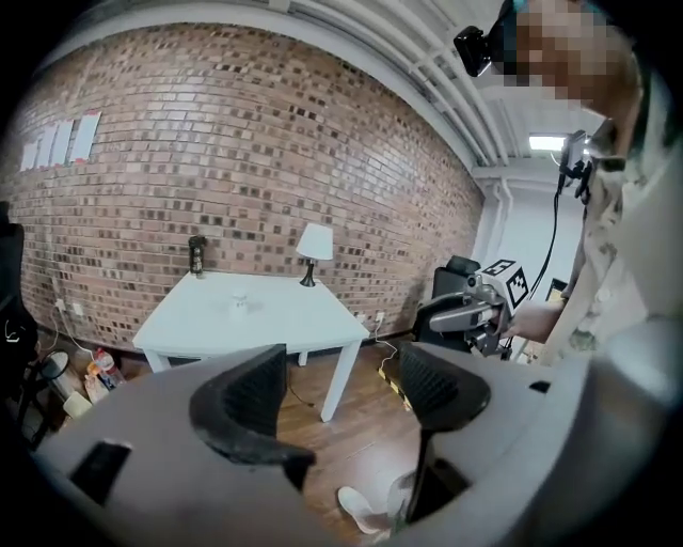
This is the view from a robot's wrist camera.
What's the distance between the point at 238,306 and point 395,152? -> About 1.421m.
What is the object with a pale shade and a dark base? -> A table lamp
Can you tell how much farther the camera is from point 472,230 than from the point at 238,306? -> About 1.642m.
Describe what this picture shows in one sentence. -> A wide-angle view past dark gripper jaws shows a white table with a lamp against a brick wall, with a person standing on the right holding a device with black-and-white markers.
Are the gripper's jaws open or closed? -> The jaws are open.
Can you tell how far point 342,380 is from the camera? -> About 0.711m.
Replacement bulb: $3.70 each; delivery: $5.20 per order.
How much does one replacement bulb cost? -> $3.70
